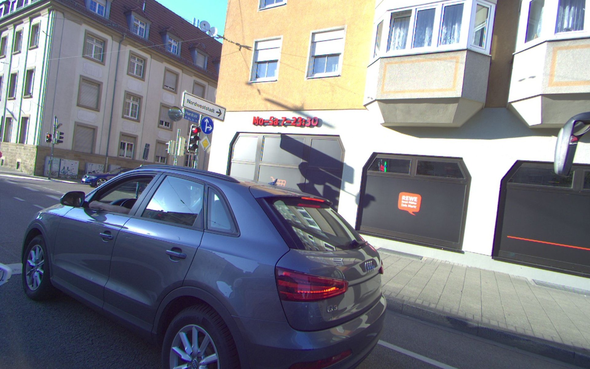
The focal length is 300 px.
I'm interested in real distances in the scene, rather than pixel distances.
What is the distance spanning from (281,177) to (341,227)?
28.1 ft

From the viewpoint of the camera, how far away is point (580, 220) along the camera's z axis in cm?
699

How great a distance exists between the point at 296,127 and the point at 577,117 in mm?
8583

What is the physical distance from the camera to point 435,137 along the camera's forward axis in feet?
28.0

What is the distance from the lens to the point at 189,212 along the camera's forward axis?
298 cm

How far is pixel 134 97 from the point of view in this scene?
26370 mm

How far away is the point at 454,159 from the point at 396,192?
5.74ft

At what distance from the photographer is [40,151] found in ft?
69.1

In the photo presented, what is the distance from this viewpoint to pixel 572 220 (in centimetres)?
706

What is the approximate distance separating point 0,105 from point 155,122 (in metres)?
11.7

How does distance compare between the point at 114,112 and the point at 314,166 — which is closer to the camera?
the point at 314,166

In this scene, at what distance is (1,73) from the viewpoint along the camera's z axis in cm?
2542

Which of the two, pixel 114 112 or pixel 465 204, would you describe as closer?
pixel 465 204

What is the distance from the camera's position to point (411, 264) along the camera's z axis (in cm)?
741

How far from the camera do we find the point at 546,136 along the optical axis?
7322 mm

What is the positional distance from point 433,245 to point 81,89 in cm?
2635

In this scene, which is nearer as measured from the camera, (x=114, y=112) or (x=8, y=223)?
(x=8, y=223)

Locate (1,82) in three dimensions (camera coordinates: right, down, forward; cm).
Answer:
(-2453, -881, 2521)

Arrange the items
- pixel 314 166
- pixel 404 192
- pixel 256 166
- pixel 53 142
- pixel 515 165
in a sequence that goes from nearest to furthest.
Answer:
pixel 515 165
pixel 404 192
pixel 314 166
pixel 256 166
pixel 53 142

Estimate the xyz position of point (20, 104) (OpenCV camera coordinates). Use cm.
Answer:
(-2084, -641, 2288)

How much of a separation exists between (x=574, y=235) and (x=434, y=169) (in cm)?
349

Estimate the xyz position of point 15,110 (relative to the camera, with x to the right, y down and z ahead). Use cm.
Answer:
(-2161, -610, 2333)

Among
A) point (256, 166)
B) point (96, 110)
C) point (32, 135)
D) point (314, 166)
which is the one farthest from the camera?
point (96, 110)
